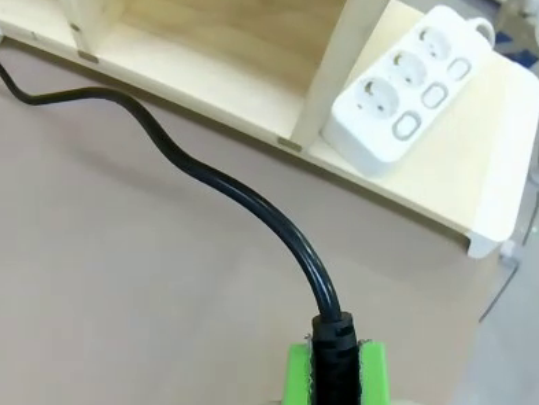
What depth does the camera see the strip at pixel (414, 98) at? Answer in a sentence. The camera is separated from the strip at pixel (414, 98) by 0.40 m.
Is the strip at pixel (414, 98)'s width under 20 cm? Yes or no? yes
